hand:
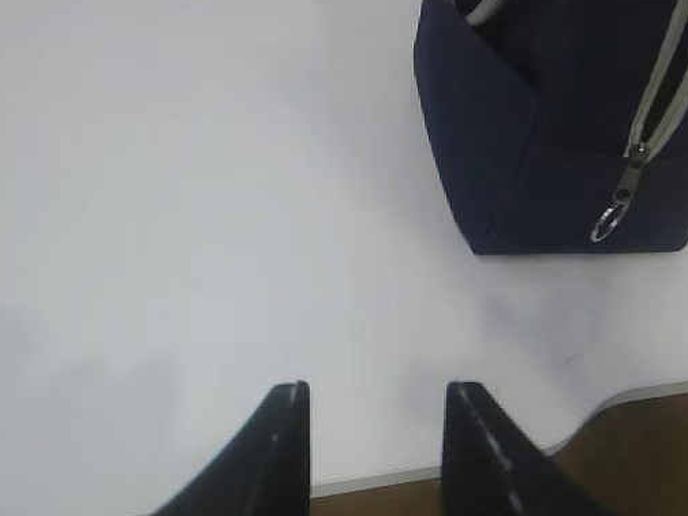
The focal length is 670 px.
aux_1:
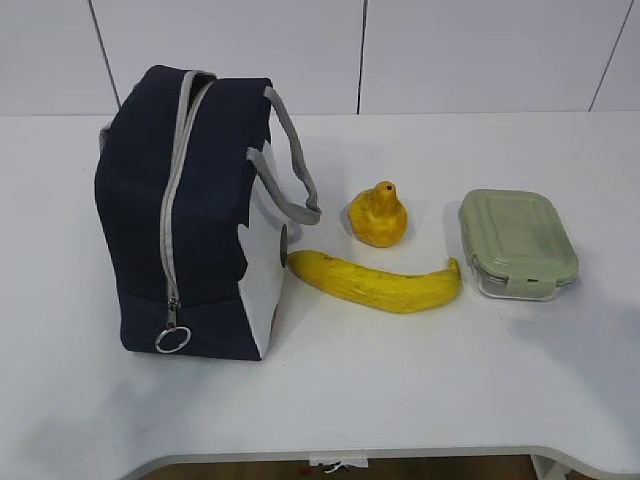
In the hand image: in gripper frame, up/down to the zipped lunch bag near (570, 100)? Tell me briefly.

Just 31 millimeters up.

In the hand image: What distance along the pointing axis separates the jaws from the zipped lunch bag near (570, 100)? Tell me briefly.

Around 219 millimeters forward.

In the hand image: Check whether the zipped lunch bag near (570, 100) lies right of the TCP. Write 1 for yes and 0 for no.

1

